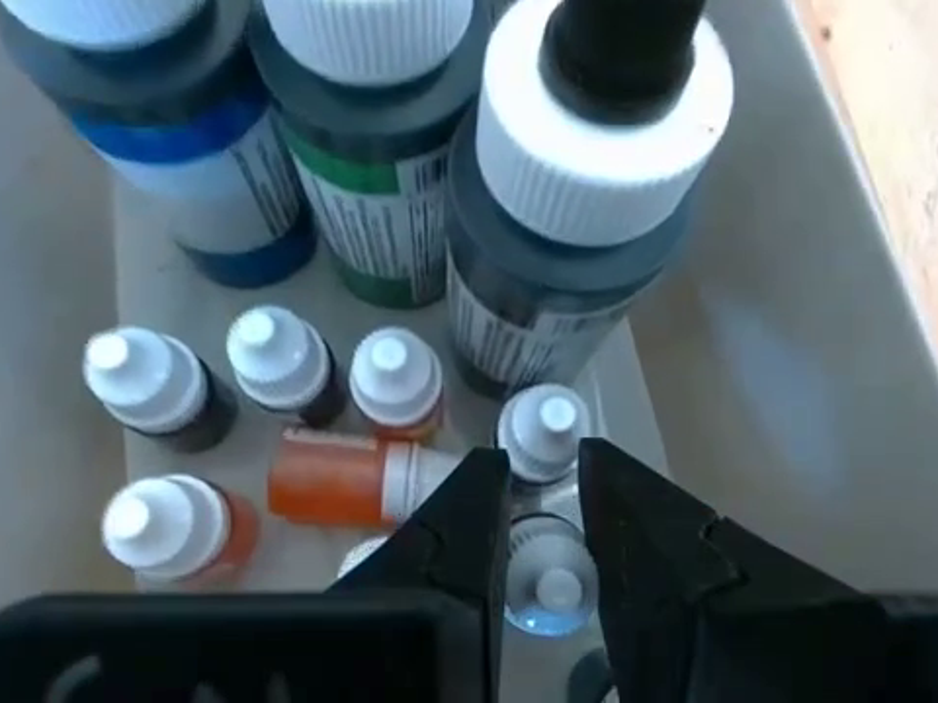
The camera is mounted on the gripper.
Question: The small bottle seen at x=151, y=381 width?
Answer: 17mm

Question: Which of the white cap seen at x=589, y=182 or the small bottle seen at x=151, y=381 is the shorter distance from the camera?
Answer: The white cap

